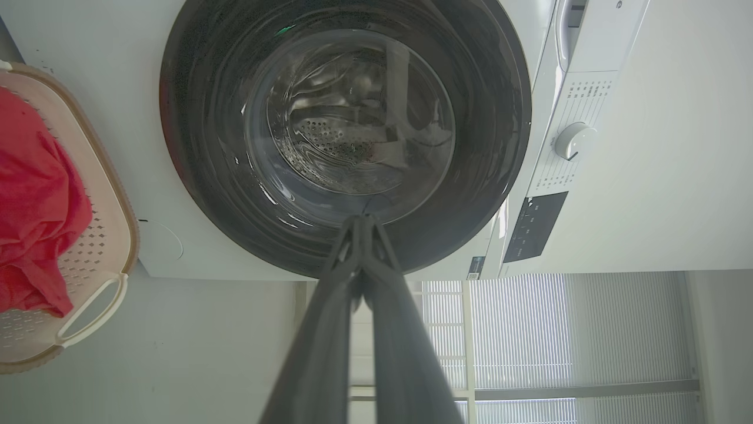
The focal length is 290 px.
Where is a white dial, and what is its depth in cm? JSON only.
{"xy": [576, 139], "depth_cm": 42.5}
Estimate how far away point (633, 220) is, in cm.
57.2
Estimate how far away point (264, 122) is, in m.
0.446
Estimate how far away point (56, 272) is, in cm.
37.1
